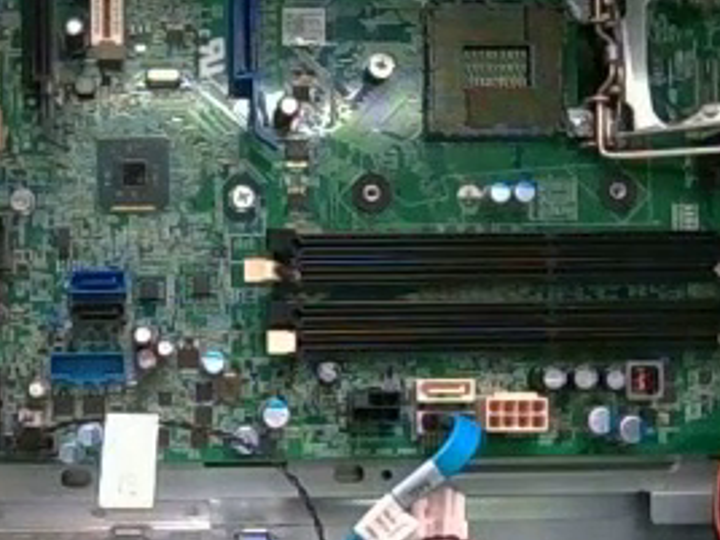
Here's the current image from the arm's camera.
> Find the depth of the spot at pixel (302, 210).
Depth: 327 millimetres.
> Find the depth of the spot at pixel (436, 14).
Depth: 338 millimetres.
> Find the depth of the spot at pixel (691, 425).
Depth: 338 millimetres.
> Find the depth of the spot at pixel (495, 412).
Depth: 319 millimetres.
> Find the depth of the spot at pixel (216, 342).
Depth: 317 millimetres.
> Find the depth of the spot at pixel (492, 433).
Depth: 328 millimetres.
